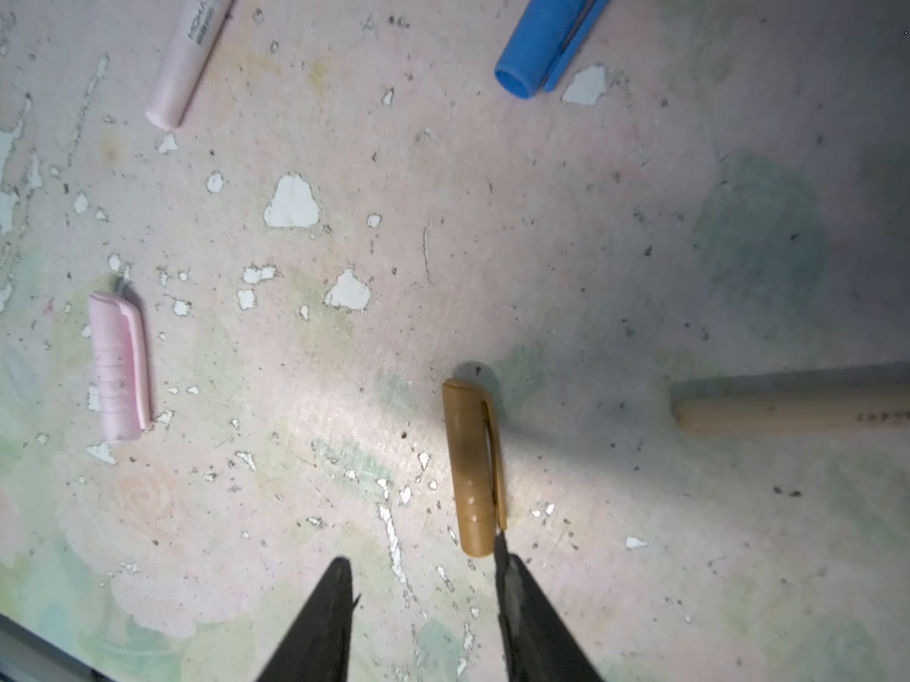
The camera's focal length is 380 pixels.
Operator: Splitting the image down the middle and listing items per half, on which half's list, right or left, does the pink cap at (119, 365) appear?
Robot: left
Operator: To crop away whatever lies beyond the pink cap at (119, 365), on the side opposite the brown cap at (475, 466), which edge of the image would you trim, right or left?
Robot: left
